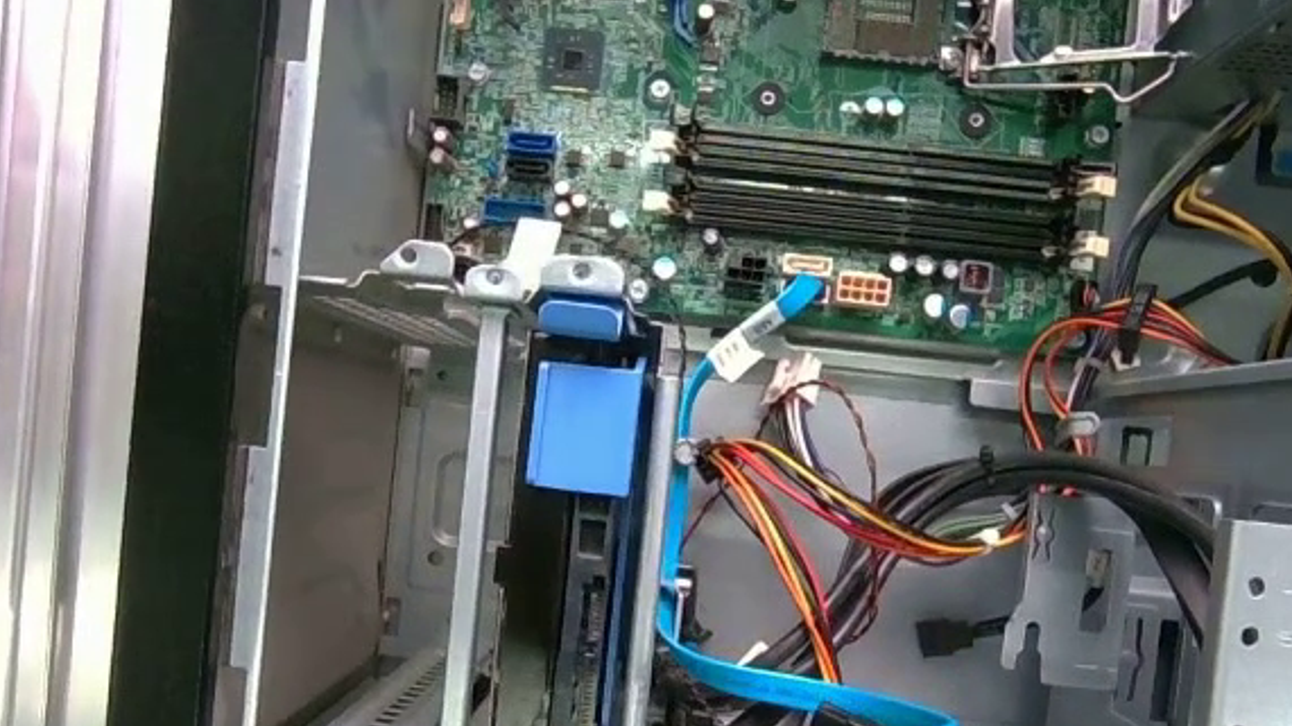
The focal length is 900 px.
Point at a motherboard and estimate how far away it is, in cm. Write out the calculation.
Position in the image: (713, 87)
Edge pixels: (437, 86), (1116, 131)
Span in the image = sqrt((1116 - 437)**2 + (131 - 86)**2) = 680 px
Actual span ~ 24.5 cm
Depth = focal length * actual span / span in the image = 900 * 24.5 / 680 = 32.4 cm
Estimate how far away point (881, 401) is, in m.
0.335
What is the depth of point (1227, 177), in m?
0.330
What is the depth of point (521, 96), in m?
0.325
